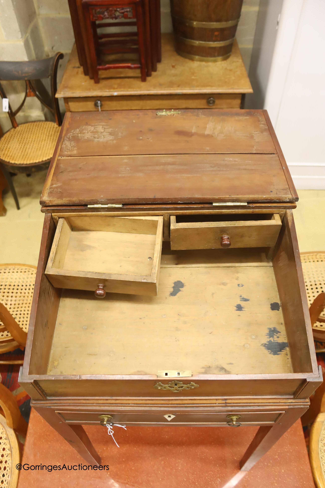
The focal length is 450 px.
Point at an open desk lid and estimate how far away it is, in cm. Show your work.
Location: (167, 159)
Edges: (52, 159), (282, 157)
Size in the image = √((282 − 52)² + (159 − 157)²) = 230 px
Actual size ≈ 58.8 cm
Distance from the camera = focal length × actual size / size in the image = 450 × 58.8 / 230 = 115.0 cm
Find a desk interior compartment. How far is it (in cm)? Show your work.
Location: (182, 327)
Edges: (32, 348), (307, 309)
Size in the image = √((307 − 32)² + (348 − 309)²) = 278 px
Actual size ≈ 65.5 cm
Distance from the camera = focal length × actual size / size in the image = 450 × 65.5 / 278 = 106.0 cm
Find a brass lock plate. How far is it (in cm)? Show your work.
Location: (174, 374)
Edges: (157, 374), (191, 373)
Size in the image = √((191 − 157)² + (374 − 373)²) = 34 px
Actual size ≈ 6.7 cm
Distance from the camera = focal length × actual size / size in the image = 450 × 6.7 / 34 = 88.7 cm
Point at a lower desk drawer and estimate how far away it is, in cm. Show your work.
Location: (173, 418)
Edges: (56, 412), (278, 418)
Size in the image = √((278 − 56)² + (418 − 412)²) = 222 px
Actual size ≈ 49.1 cm
Distance from the camera = focal length × actual size / size in the image = 450 × 49.1 / 222 = 99.5 cm
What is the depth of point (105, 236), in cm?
116.1
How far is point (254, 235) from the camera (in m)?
1.09
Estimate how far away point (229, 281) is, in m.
1.14
